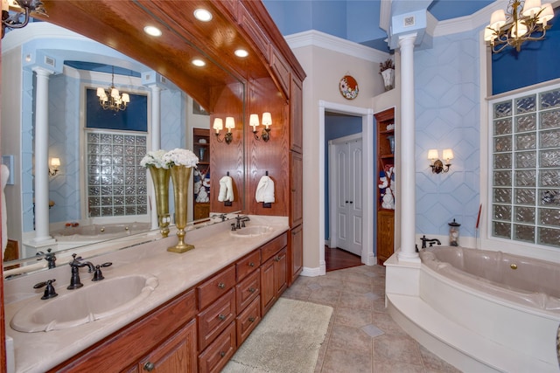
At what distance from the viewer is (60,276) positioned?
1.33 meters

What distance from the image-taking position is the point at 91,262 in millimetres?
1477

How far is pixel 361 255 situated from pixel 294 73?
3.06m

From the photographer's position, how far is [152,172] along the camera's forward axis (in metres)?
1.91

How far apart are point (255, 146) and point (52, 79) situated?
6.97 ft

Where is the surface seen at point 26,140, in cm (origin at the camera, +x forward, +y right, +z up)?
(125, -122, 22)

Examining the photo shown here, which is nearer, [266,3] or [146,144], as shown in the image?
[146,144]

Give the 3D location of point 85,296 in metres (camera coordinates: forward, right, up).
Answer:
(1.29, -0.97, -0.55)

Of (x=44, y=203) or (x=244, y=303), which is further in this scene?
(x=244, y=303)

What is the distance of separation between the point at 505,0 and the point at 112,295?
476cm

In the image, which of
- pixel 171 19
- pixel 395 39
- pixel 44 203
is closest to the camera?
pixel 44 203

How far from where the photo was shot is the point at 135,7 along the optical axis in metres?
1.71

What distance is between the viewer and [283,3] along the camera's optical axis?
372 centimetres

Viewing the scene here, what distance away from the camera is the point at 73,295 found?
123 centimetres

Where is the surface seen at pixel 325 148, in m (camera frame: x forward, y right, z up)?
(5.36, 0.95, 0.80)

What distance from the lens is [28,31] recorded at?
4.16ft

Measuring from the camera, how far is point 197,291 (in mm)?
1500

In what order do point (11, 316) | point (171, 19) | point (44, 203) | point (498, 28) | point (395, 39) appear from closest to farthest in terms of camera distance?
point (11, 316) → point (44, 203) → point (171, 19) → point (498, 28) → point (395, 39)

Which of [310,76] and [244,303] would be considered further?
[310,76]

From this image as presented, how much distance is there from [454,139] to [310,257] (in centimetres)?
253

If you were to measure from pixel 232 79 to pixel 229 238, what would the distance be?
6.04ft

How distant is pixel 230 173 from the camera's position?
10.2ft

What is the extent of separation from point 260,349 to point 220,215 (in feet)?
4.40
